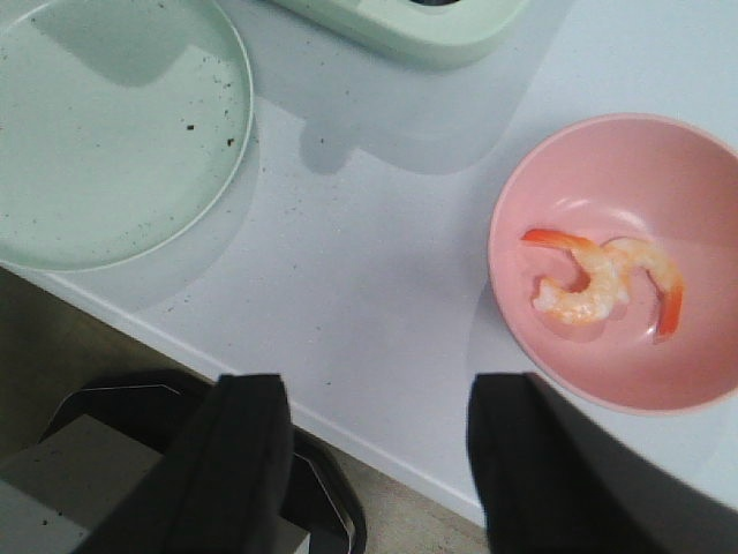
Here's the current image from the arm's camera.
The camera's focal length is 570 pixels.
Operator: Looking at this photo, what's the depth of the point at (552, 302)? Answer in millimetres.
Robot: 291 millimeters.
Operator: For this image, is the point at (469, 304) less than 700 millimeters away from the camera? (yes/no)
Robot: Yes.
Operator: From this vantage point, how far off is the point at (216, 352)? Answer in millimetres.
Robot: 304 millimeters.
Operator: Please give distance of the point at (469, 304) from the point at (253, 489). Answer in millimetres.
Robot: 241 millimeters.
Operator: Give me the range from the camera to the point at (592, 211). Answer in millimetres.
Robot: 307 millimeters.
